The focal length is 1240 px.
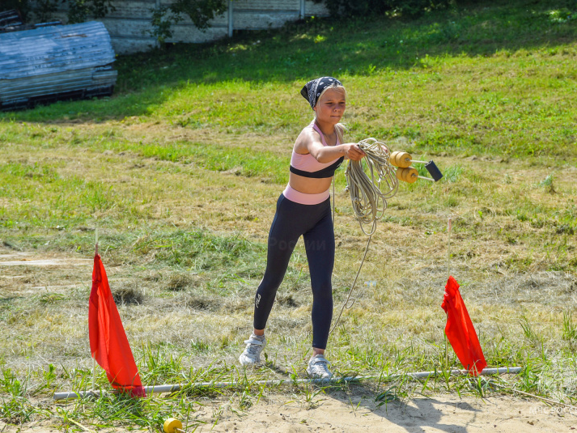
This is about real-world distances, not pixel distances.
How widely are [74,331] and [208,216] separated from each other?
22.9ft

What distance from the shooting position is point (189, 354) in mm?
8715

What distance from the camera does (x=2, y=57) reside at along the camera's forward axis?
33.1 metres

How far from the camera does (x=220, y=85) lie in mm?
34043

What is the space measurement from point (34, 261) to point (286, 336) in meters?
4.39

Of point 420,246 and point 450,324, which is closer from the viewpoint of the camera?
point 450,324

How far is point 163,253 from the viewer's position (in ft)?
44.0

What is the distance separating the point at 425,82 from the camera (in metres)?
30.4

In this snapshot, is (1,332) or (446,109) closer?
(1,332)

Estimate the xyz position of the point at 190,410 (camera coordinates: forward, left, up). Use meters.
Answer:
(7.20, 0.57, -1.12)

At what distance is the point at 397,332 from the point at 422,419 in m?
2.62

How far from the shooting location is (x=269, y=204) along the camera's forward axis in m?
17.6

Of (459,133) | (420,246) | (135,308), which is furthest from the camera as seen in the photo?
(459,133)

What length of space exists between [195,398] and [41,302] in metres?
3.72

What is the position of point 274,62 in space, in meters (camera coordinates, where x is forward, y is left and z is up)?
(37.88, 0.42, 4.68)

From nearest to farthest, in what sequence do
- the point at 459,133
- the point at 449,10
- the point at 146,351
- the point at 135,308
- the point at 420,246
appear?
1. the point at 146,351
2. the point at 135,308
3. the point at 420,246
4. the point at 459,133
5. the point at 449,10

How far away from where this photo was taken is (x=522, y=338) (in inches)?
370

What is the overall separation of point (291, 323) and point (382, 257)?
12.8 ft

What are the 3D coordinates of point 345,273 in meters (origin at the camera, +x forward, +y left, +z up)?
(12.70, -0.59, -0.59)

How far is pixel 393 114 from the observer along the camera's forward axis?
1055 inches

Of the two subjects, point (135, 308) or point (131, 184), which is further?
point (131, 184)

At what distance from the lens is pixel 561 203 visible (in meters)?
16.9

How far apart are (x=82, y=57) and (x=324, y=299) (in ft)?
92.6
